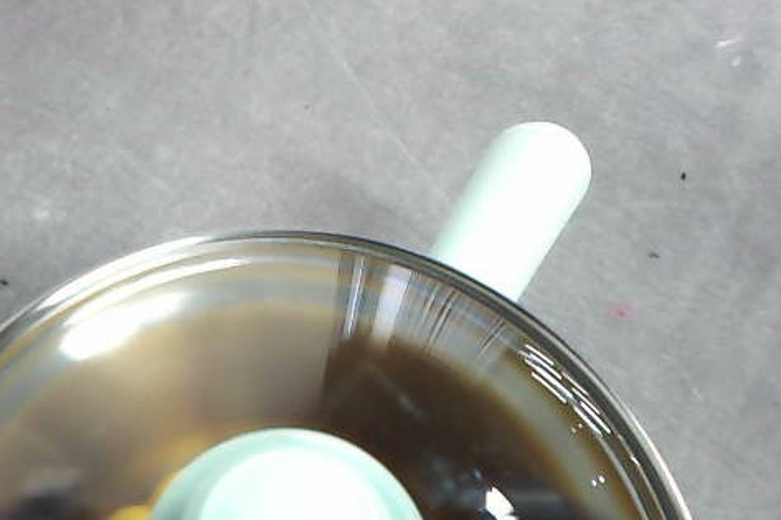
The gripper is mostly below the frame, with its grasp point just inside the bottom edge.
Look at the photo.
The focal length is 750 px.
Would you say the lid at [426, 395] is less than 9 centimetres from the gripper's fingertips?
yes
